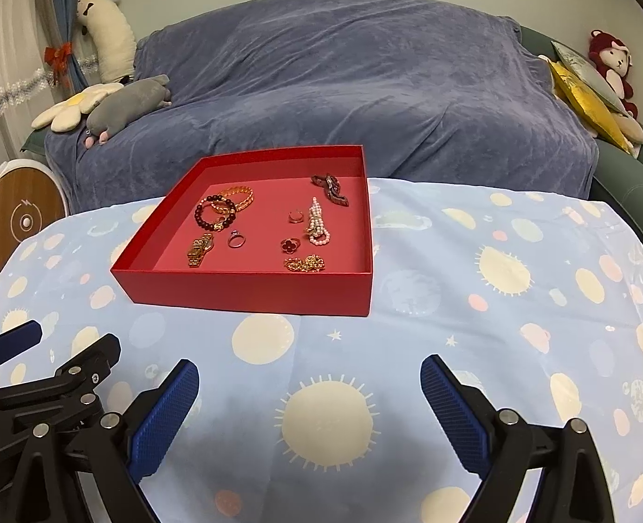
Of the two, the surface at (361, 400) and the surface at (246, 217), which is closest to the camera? The surface at (361, 400).
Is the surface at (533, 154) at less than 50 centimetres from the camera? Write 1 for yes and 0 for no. 0
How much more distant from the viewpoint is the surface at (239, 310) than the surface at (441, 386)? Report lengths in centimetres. Approximately 15 centimetres.
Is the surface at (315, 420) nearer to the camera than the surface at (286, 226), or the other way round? The surface at (315, 420).
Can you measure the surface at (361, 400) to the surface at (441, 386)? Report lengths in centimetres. Approximately 10 centimetres.
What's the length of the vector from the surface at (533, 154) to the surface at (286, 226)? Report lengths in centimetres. Approximately 88 centimetres.
